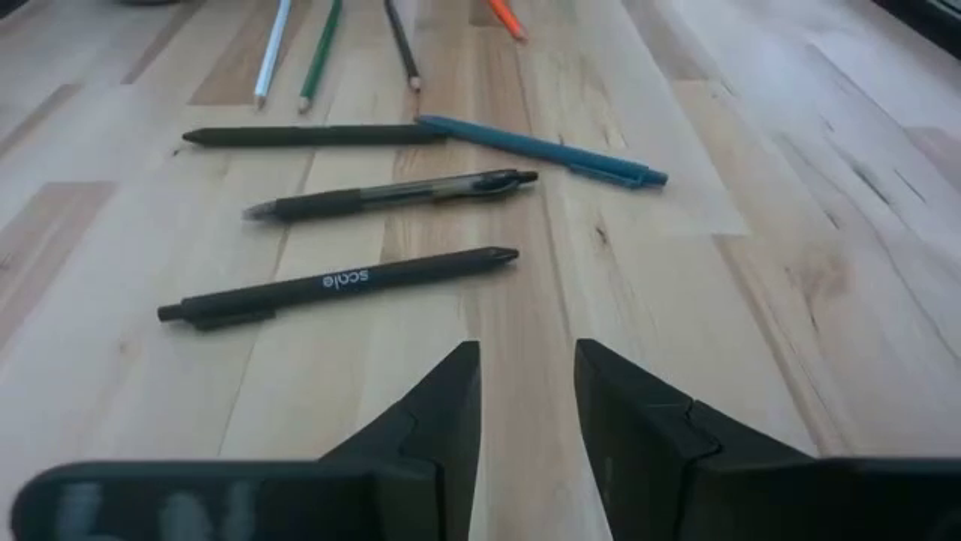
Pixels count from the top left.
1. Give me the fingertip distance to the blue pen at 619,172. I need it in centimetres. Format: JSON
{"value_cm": 17.1}
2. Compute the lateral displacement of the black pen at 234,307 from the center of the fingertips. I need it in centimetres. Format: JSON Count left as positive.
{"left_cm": 10.8}
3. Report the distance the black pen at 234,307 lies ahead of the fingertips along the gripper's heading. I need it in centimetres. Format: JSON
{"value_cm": 7.7}
